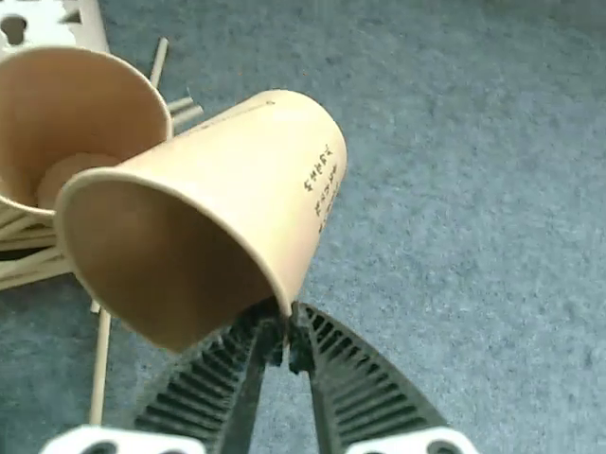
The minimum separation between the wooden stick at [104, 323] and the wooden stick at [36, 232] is 5.1cm.
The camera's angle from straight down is 20 deg.
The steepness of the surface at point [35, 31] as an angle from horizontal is 9 deg.
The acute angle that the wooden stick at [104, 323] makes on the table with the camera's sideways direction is 90 deg.
